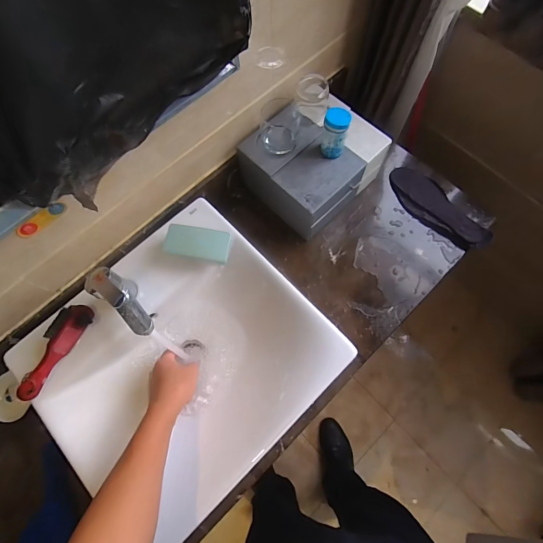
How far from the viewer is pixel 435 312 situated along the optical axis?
4.182 feet

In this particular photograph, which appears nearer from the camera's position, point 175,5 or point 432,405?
point 175,5

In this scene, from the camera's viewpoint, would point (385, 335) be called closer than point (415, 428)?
Yes

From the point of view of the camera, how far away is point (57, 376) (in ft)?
1.780

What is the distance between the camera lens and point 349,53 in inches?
32.30

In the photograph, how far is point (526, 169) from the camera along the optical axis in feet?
3.094

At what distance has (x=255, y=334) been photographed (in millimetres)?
610

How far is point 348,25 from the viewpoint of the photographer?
30.27 inches

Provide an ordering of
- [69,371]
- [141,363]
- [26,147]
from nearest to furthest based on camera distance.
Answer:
[26,147], [69,371], [141,363]

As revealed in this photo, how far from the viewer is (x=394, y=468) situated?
115.2 centimetres

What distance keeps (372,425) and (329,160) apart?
3.228 ft

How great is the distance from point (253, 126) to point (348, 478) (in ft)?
3.716

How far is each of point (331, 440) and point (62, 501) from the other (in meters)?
0.859

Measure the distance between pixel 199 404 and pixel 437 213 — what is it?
26.06 inches

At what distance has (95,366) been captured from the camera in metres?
0.570

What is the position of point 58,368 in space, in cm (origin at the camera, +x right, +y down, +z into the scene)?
(-36.2, 16.4, 54.4)

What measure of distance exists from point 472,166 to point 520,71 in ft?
1.031

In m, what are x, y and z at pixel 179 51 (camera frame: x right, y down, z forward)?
(-0.122, -0.290, 0.423)

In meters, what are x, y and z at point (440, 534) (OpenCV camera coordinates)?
(0.561, 0.870, 1.062)

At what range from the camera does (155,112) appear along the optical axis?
45.0cm

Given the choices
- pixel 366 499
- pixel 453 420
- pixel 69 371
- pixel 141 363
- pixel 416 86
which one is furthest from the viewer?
pixel 453 420

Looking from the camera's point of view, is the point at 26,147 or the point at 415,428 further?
the point at 415,428

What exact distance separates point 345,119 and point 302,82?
0.144 meters
